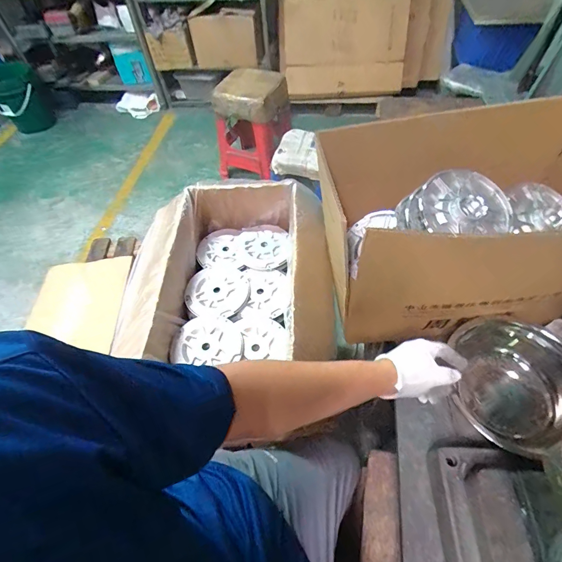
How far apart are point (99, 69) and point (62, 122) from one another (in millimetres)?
487

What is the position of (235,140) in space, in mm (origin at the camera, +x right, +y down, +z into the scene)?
(-255, -779, 2015)

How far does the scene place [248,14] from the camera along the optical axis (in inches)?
74.33

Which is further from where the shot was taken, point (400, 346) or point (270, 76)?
point (270, 76)

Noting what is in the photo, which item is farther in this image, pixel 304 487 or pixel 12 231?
pixel 12 231

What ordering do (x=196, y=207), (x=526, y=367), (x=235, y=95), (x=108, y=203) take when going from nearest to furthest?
(x=526, y=367)
(x=196, y=207)
(x=235, y=95)
(x=108, y=203)

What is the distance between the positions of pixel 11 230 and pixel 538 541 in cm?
224.3

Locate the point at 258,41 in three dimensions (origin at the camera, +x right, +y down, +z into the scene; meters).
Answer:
(-0.120, -1.299, 1.965)

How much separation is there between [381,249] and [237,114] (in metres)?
1.353

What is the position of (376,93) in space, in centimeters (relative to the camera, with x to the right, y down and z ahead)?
(54.6, -107.4, 207.3)

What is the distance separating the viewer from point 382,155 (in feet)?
2.177

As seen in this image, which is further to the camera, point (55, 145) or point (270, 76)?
point (55, 145)

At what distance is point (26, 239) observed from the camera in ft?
5.965

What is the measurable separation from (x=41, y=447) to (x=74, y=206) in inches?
83.47

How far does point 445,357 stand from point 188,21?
2102 millimetres

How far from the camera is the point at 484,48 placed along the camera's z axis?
1762mm

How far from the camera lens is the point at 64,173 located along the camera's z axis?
6.736 feet

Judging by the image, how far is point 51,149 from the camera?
6.859 feet

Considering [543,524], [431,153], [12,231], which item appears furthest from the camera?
[12,231]

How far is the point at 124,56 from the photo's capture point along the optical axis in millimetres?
2279

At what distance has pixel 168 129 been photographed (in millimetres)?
2225

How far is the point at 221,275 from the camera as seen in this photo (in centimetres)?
80.7

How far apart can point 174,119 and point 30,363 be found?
2.361 meters
